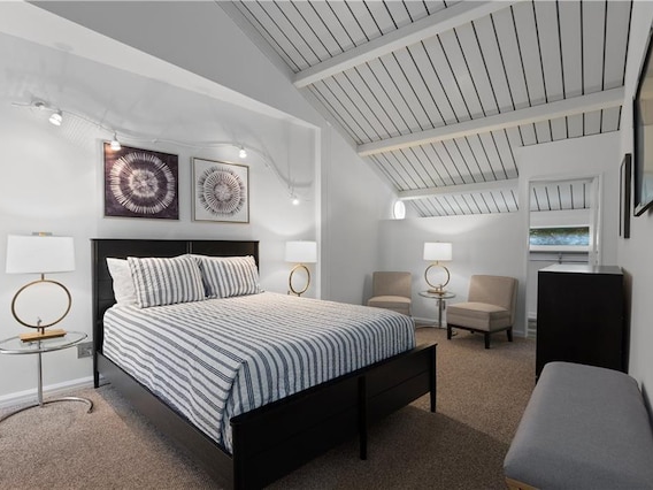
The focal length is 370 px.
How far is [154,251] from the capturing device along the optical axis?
132 inches

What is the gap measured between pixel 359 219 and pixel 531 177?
2.36 meters

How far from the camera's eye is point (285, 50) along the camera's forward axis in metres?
4.27

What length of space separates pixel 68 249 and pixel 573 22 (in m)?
4.49

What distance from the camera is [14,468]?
1887 mm

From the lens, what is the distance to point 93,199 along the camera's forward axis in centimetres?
307

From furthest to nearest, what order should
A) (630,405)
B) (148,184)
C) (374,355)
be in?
(148,184), (374,355), (630,405)

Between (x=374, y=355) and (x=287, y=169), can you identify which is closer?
(x=374, y=355)

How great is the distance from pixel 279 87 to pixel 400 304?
3.11 meters

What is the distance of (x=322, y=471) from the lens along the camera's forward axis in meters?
1.90

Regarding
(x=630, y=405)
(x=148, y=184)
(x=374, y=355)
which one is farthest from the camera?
(x=148, y=184)

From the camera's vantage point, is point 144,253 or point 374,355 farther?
point 144,253

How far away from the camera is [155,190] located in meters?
3.47

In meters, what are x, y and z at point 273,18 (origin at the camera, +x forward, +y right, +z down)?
(3.93, -0.57, -2.40)

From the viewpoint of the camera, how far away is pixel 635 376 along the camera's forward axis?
207cm

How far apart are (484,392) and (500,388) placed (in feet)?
0.63

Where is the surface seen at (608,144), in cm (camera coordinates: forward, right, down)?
(447, 331, -118)

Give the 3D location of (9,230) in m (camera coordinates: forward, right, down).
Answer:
(2.64, -2.31, -0.10)

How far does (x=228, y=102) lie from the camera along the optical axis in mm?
4061

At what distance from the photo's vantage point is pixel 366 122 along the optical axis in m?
5.25

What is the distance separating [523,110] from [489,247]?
1753mm

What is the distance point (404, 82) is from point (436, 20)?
1024 millimetres

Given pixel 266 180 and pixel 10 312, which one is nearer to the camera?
pixel 10 312
